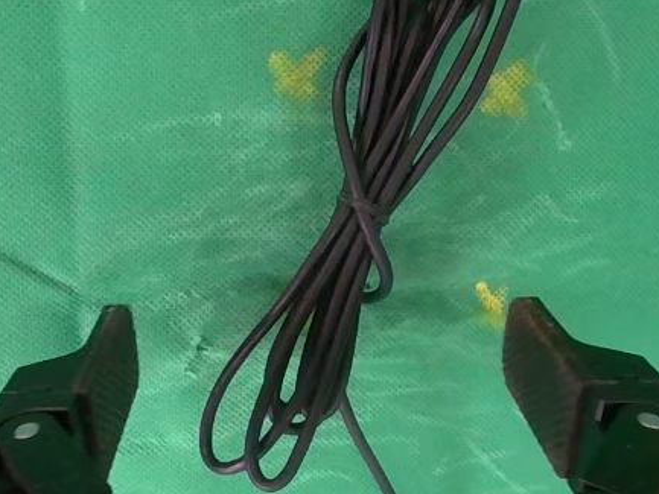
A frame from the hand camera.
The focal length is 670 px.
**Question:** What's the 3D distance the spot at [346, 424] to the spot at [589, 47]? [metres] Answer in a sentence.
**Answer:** The estimated distance from the spot at [589, 47] to the spot at [346, 424] is 0.122 metres.

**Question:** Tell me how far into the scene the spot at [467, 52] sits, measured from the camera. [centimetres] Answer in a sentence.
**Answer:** The estimated depth of the spot at [467, 52] from the camera is 16.9 centimetres.

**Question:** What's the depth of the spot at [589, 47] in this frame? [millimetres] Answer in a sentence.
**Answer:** From the lens, the spot at [589, 47] is about 183 millimetres away.

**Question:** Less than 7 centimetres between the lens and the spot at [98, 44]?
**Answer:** nope

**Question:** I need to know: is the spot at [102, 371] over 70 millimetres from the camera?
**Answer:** yep

